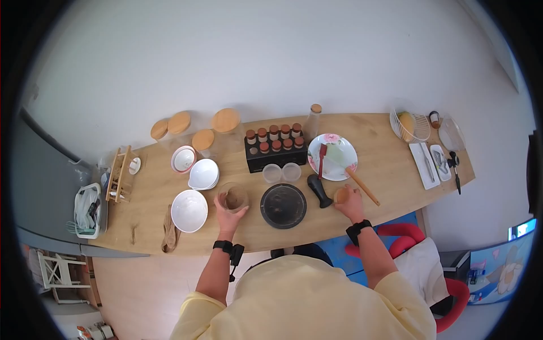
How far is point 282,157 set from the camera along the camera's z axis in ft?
1.924

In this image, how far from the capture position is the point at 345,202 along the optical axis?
549 mm

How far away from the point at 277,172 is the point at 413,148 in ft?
2.376

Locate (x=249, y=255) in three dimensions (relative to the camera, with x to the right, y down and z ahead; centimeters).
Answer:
(-20.0, 60.6, 119.8)

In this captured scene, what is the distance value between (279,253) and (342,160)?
97.4 cm

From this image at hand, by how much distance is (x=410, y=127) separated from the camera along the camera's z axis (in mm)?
675

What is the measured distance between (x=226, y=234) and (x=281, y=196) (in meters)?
0.209

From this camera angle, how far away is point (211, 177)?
0.578 metres

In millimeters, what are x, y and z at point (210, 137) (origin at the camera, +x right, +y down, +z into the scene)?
(-224, -128, 551)

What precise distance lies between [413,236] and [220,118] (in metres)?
1.083

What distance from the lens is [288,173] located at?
2.002 ft

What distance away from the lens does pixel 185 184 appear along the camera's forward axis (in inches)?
24.66

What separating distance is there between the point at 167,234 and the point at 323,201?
0.579 m

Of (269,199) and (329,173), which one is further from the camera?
(329,173)

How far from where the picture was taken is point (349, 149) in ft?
2.081

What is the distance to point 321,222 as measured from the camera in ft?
1.882

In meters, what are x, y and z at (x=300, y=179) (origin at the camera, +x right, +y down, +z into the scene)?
(0.085, 0.018, 0.612)

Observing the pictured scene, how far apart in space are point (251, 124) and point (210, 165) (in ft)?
0.922

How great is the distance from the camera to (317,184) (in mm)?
586
